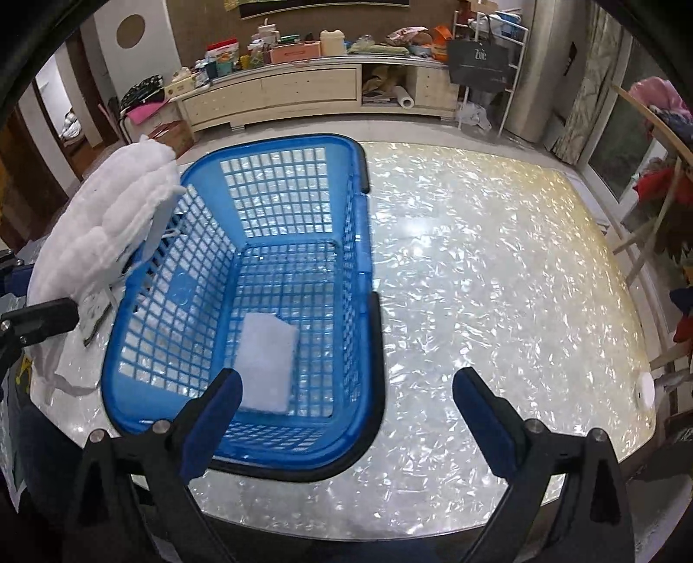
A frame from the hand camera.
z offset the spot at pixel (538,191) from the spot at pixel (378,278) ... 0.088m
z offset the spot at pixel (274,302) from the spot at pixel (383,407) ... 0.185m
z offset the spot at pixel (336,100) from the spot at pixel (398,348) ... 0.971m
the spot at pixel (398,348)–the spot at pixel (383,407) distance ... 0.159m
